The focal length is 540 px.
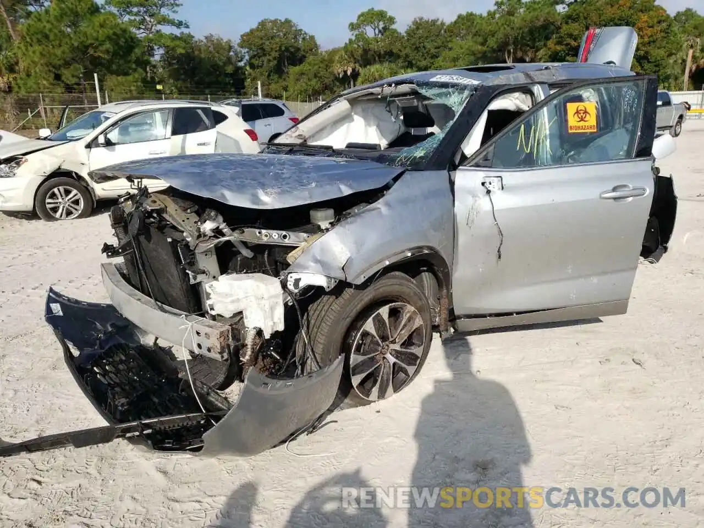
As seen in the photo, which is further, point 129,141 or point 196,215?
point 129,141

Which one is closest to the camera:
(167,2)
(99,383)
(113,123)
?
(99,383)

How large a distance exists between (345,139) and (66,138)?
5995 mm

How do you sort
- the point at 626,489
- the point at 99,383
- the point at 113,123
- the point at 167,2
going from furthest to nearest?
the point at 167,2 → the point at 113,123 → the point at 99,383 → the point at 626,489

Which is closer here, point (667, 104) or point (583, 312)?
point (583, 312)

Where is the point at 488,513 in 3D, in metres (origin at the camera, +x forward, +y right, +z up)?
(2.46, 0.63, -1.14)

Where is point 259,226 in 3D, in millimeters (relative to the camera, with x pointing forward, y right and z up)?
(2936, -506, 206)

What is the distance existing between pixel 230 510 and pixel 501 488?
4.24 feet

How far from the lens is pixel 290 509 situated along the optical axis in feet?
8.20

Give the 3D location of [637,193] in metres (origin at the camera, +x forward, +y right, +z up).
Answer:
(3.52, 1.86, 0.46)

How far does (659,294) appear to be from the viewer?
499 centimetres

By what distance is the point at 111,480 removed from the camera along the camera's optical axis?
2.70 meters

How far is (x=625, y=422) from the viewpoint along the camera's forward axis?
310cm

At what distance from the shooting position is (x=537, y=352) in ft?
12.8

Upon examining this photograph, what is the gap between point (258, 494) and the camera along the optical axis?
259 cm

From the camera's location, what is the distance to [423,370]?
3.68 meters

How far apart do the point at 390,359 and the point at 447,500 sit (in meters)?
0.89

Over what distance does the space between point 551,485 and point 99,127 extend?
26.9 ft

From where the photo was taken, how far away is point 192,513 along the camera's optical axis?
2479 millimetres

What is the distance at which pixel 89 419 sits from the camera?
3.19 m

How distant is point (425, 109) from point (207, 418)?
9.18 ft

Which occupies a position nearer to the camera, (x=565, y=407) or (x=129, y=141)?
(x=565, y=407)

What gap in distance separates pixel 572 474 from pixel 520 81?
244 cm
